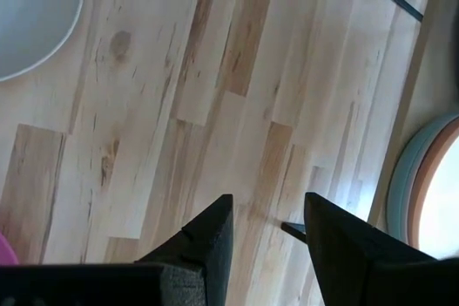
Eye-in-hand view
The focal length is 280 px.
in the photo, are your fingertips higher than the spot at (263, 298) Yes.
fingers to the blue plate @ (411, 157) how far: 23.3 cm.
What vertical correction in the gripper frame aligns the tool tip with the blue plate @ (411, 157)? Down: 4.3 cm.
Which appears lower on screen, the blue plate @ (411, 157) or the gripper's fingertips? The gripper's fingertips.
